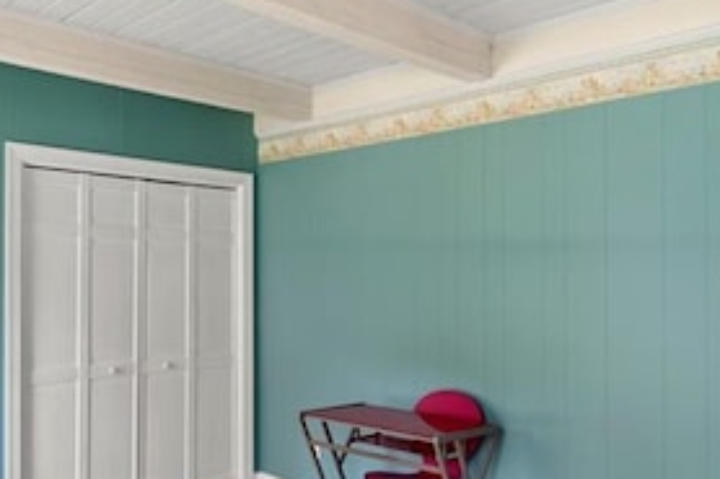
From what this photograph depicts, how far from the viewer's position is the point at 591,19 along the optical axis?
341cm

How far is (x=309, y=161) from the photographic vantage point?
15.5ft

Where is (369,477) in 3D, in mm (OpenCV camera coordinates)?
(22, 1132, 3479)

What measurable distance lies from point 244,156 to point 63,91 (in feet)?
4.47

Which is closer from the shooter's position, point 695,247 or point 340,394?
point 695,247

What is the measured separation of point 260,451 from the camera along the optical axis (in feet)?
16.2

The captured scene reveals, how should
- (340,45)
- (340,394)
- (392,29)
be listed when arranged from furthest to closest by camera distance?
(340,394)
(340,45)
(392,29)

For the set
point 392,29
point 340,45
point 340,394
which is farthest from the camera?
point 340,394

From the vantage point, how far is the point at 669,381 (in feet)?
10.6

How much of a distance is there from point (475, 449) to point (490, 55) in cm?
192

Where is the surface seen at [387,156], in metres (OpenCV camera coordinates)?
(0.12, -0.47, 4.29)

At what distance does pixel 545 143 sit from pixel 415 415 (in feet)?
4.79

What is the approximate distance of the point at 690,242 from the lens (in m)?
3.20

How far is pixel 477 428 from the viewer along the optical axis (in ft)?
11.6

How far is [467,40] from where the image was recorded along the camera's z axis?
3585mm

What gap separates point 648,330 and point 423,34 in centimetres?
158

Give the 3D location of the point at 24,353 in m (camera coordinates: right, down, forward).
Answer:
(-1.84, 0.62, 3.74)

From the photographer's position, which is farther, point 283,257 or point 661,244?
point 283,257

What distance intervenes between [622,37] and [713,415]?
5.18ft

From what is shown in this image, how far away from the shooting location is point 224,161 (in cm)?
480

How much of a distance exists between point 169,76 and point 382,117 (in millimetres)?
1234

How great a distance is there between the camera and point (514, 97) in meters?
3.73

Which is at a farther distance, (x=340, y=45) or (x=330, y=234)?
(x=330, y=234)
